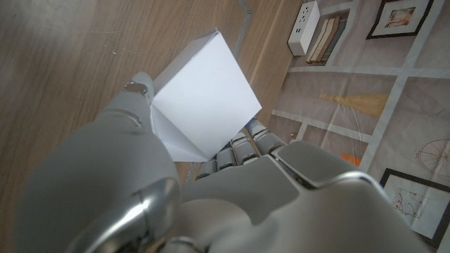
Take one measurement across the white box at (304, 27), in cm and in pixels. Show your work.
Actual size ≈ 7.1 cm
Opposite edges: (295, 24), (314, 31)
Size in pixels = √((314 - 295)² + (31 - 24)²) = 20 px
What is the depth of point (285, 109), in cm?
54.9
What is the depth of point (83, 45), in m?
0.22
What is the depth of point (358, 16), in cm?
46.2
